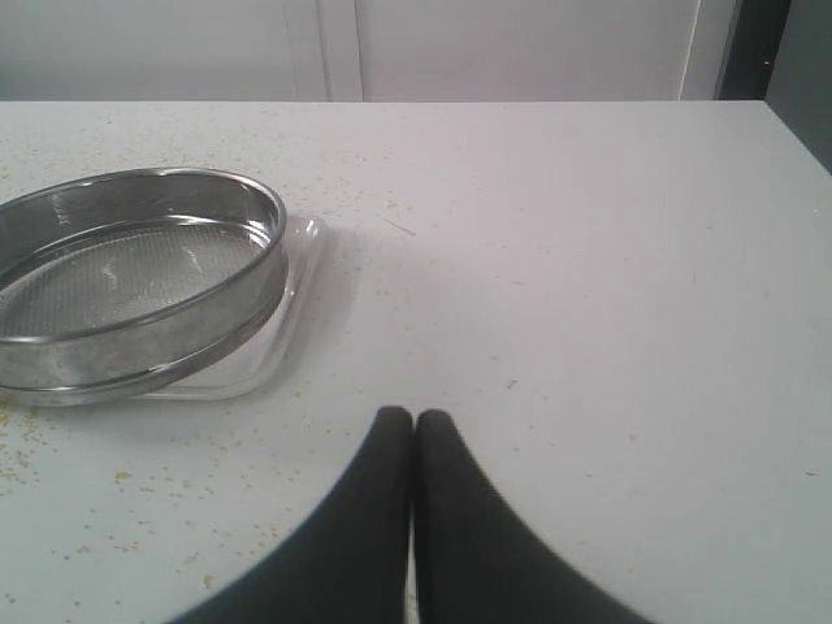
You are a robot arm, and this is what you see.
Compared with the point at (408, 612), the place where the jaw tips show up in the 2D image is higher.
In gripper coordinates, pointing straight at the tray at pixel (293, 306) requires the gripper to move down.
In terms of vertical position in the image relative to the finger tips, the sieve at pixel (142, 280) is further up.
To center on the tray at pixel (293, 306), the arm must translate left.
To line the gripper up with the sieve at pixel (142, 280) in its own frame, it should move 184 mm to the left and 81 mm down.
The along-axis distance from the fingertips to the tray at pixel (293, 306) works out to 282 mm.
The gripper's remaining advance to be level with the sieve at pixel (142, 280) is 320 mm.
